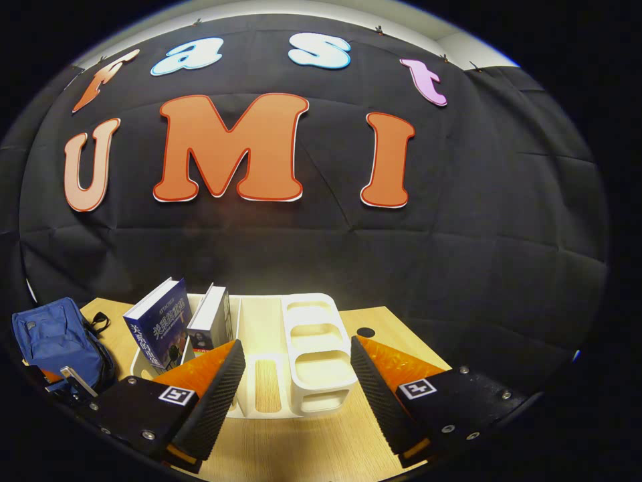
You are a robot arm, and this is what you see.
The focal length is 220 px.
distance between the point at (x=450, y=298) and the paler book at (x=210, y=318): 0.846 m
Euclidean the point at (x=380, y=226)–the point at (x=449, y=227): 0.295 m
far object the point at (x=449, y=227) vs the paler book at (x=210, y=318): the point at (x=449, y=227)
